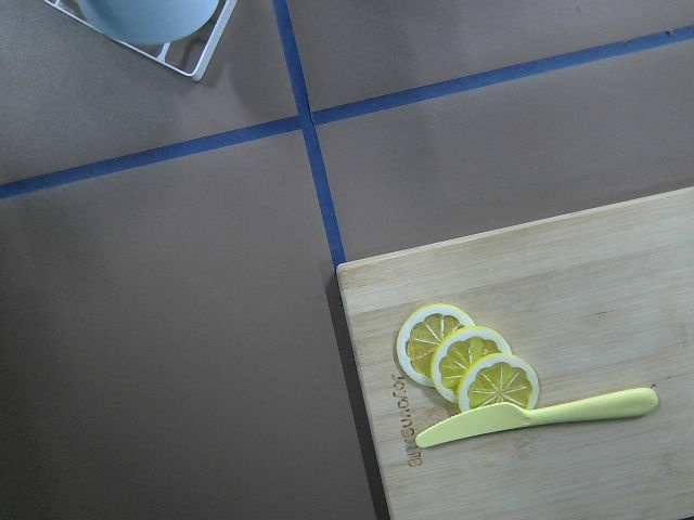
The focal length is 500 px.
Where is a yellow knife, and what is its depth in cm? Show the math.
Location: (637, 401)
Edge pixels: (424, 430), (656, 397)
Size in the image = √((656 − 424)² + (430 − 397)²) = 234 px
Actual size ≈ 17.1 cm
Depth = focal length × actual size ÷ size in the image = 500 × 17.1 ÷ 234 = 36.5 cm
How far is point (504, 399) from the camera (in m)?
0.365
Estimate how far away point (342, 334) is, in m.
0.373
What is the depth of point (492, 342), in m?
0.361
